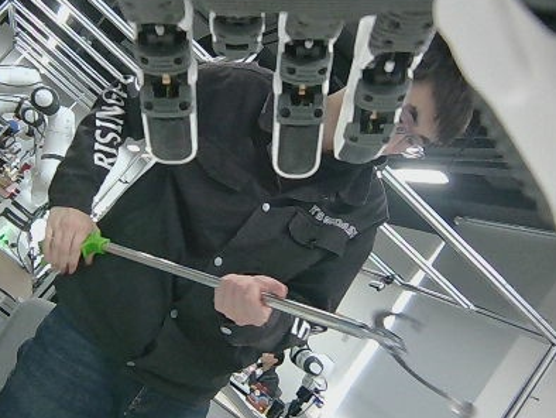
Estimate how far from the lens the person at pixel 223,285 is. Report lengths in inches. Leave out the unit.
42.9
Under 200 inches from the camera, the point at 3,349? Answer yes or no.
Yes.
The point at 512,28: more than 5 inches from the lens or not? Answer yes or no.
No.
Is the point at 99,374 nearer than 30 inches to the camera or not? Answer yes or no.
No.
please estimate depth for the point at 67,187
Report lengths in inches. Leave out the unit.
51.7
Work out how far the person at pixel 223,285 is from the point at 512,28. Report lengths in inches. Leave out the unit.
40.5
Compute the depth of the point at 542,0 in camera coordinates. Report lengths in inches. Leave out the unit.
3.0
